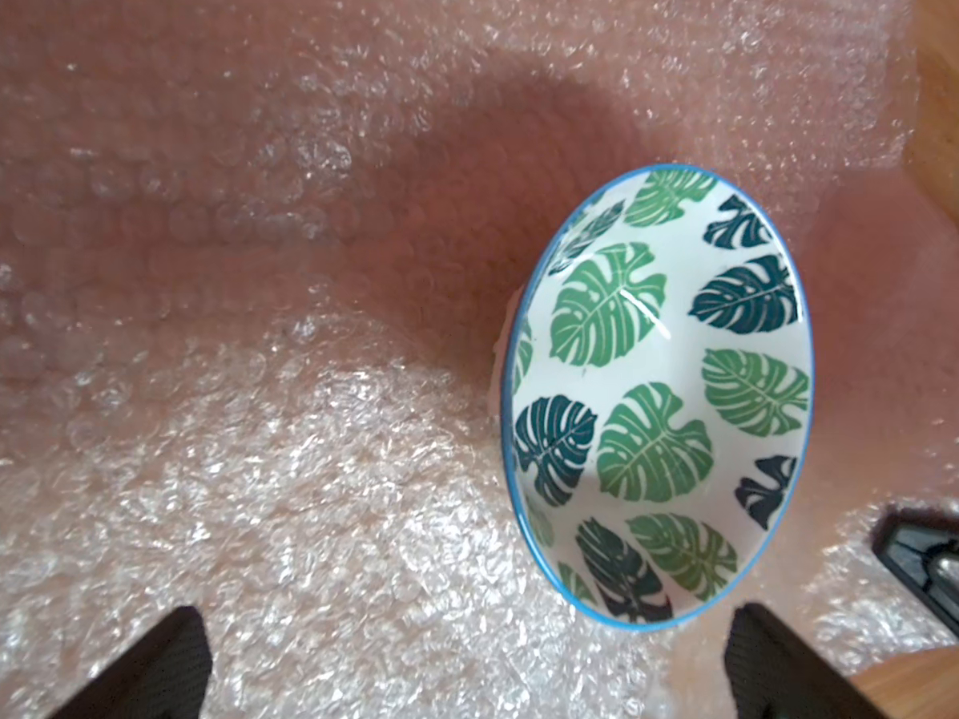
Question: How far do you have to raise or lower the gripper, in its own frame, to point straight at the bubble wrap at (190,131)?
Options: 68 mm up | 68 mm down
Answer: 68 mm up

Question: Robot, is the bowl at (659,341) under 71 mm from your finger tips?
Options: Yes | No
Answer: No

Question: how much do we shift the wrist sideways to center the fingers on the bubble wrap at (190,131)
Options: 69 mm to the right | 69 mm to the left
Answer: 69 mm to the left

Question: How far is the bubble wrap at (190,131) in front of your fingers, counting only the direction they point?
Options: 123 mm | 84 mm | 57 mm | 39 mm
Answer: 84 mm

